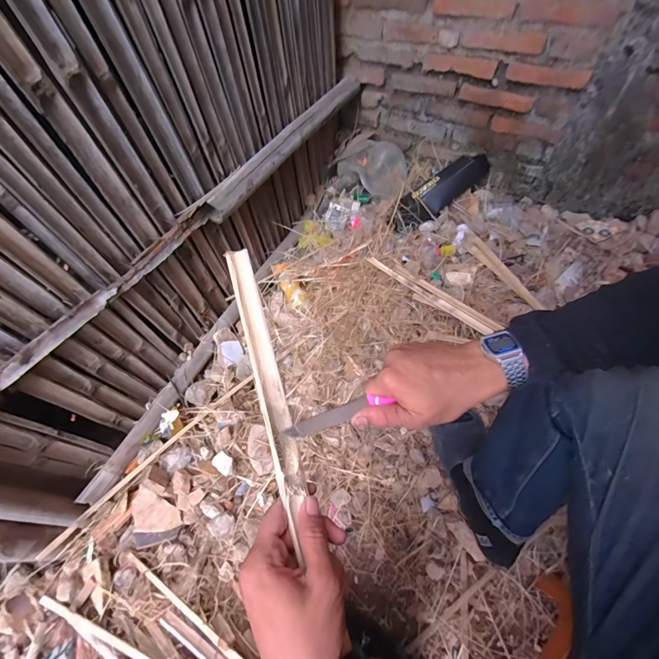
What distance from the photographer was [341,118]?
4.033 feet

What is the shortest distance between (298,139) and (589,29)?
2.506ft

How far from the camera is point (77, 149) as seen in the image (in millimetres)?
536

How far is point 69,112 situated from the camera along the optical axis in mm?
510

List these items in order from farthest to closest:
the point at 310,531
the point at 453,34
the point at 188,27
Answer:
the point at 453,34
the point at 188,27
the point at 310,531

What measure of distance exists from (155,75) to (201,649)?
3.425 ft

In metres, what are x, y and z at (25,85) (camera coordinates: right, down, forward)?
(-0.423, -0.340, 0.458)

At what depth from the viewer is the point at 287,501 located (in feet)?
0.954

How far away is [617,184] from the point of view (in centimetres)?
100.5

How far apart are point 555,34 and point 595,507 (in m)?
1.099

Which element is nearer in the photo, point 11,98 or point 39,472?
point 11,98

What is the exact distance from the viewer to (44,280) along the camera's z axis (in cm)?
55.0

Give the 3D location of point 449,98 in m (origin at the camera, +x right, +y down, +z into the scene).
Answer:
(0.393, -0.756, 1.077)

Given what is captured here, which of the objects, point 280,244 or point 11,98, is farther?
point 280,244

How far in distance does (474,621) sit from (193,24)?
1.261 m

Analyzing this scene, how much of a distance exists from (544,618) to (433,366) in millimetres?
662

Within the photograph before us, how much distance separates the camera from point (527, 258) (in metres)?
1.014

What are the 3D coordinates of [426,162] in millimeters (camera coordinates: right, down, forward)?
(361, -624, 1226)

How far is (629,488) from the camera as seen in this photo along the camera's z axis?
35.2cm

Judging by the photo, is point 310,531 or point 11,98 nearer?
point 310,531

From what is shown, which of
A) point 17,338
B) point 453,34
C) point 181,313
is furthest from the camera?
point 453,34

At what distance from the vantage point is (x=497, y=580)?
659 mm

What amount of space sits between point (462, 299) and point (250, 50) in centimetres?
81.6
